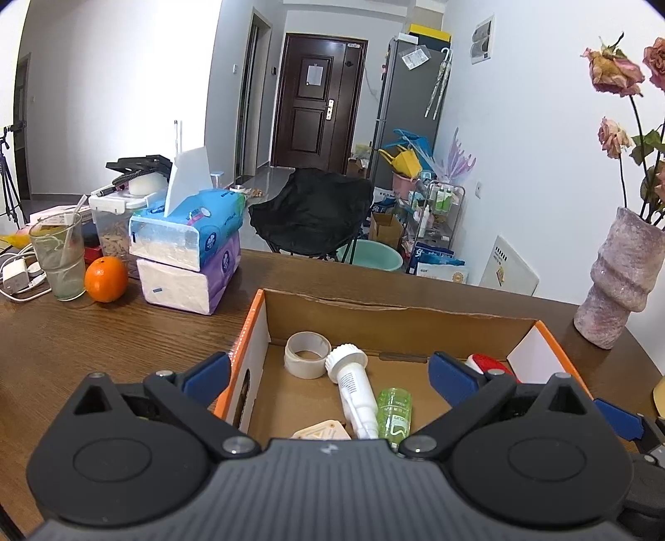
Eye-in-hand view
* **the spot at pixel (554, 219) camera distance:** 93.1 centimetres
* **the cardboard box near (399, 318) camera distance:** 31.5 centimetres
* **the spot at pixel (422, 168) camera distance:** 230.4 centimetres
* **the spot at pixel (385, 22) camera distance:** 324.7 centimetres
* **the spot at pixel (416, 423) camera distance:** 26.5 centimetres
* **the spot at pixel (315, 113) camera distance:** 407.5 centimetres
